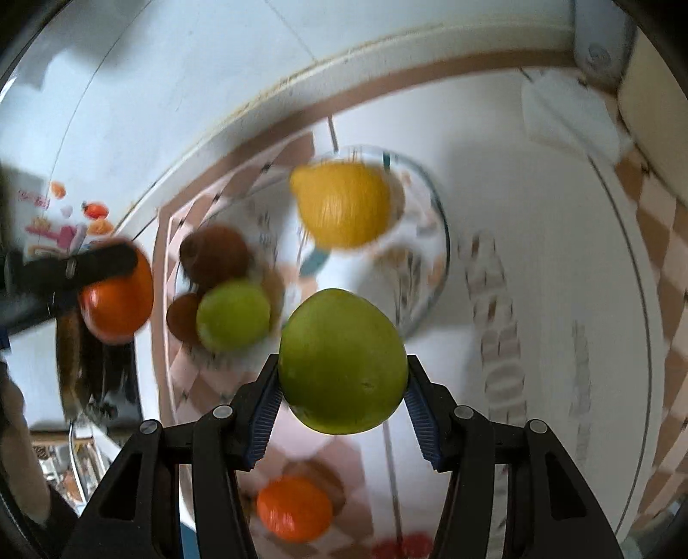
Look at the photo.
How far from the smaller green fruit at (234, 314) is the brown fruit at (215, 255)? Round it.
roughly 0.05 m
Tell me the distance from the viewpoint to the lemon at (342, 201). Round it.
0.14 m or so.
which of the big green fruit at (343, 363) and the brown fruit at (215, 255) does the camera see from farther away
I'd go with the brown fruit.
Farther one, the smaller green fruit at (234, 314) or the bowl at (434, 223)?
Farther: the smaller green fruit
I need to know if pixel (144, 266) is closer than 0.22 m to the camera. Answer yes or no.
Yes.
